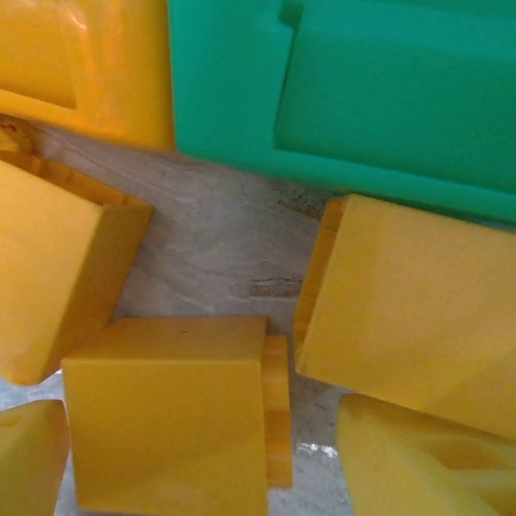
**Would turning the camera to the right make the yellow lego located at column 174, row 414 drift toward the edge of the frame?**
Yes.

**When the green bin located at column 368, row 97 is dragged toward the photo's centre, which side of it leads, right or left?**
Left.

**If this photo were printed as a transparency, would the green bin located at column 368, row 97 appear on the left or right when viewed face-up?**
Right.

